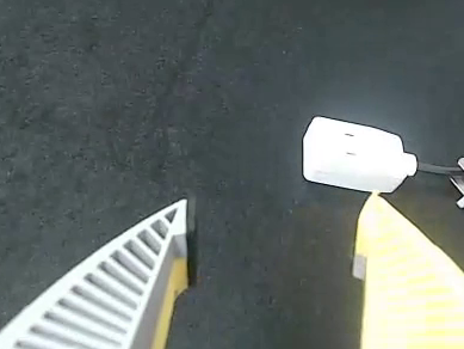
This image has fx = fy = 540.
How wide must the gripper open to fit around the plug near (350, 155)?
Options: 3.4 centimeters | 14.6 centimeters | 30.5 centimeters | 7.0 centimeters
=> 3.4 centimeters
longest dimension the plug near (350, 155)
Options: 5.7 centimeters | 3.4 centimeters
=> 5.7 centimeters
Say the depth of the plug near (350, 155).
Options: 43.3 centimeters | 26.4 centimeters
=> 26.4 centimeters
